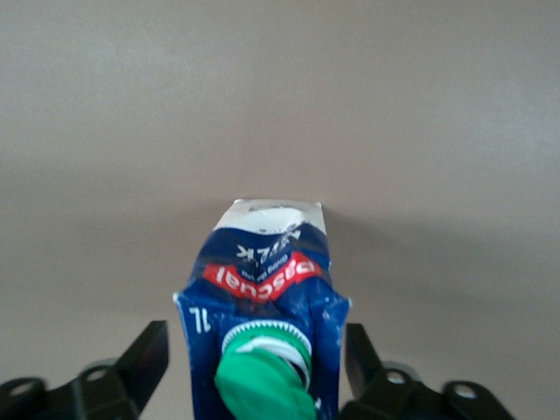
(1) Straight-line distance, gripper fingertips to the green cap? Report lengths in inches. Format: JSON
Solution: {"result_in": 2.5}
